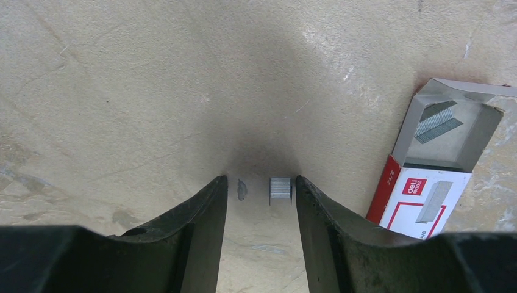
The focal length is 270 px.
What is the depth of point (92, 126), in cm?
13.6
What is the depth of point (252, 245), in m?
0.17
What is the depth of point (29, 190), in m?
0.16
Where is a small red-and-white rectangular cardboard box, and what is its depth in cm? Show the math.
Position in the image: (451, 122)
Endpoints: (400, 130), (472, 170)
Size in the image = sqrt((472 - 400)^2 + (170 - 130)^2) = 82 px
Actual size ≈ 4.2 cm
Distance = focal length * actual size / size in the image = 270 * 4.2 / 82 = 13.8 cm
